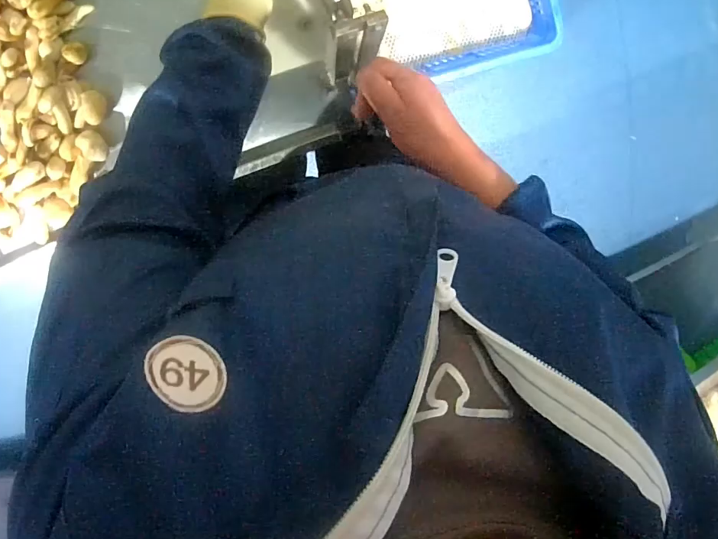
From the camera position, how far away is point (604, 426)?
0.138m

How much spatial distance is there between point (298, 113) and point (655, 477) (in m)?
0.516

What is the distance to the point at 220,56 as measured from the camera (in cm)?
32.6

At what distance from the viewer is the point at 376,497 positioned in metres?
0.132

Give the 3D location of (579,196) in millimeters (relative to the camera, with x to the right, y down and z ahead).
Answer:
(774, -242, 1498)

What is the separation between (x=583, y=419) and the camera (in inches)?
5.55

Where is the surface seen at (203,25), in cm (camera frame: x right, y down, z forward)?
(-12.3, -19.6, 32.9)

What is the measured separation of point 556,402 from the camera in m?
0.147

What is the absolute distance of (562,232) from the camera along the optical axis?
14.59 inches

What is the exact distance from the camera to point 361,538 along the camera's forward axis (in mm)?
127

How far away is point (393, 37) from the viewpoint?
2.284 feet

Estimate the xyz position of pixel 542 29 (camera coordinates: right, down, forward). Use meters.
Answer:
(0.339, -0.420, 0.718)

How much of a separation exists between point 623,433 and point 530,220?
0.803 feet

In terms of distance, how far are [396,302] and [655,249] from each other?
6.297 feet

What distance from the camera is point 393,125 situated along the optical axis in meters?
0.389
